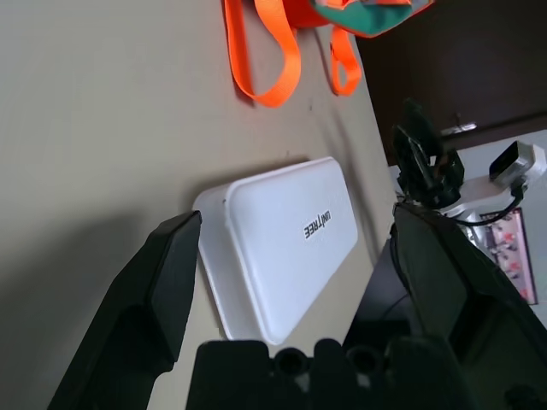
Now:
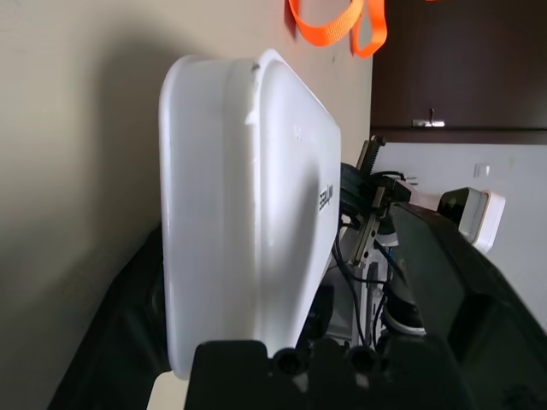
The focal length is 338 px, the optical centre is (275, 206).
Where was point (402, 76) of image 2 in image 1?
[417, 93]
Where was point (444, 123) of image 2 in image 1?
[475, 125]
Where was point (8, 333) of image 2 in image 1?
out of view
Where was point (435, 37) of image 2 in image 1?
[438, 48]
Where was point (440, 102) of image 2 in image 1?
[464, 105]
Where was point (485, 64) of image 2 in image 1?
[499, 56]
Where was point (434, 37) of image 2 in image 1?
[437, 48]
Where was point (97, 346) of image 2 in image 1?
on the gripper
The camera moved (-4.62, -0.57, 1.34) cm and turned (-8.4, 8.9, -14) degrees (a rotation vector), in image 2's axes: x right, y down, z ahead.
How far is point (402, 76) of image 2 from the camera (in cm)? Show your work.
Same point in image 1: (417, 93)
Lens distortion: small
With the camera's turn undone = (417, 93) rotated by (8.4, -8.9, 14) degrees = (393, 76)
Disparity in x = 393 - 402 = -9 px, too small to triangulate
Estimated depth ≈ 190.8 cm
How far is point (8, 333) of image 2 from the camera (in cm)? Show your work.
Same point in image 1: out of view, so can't triangulate
Estimated depth ≈ 7.9 cm
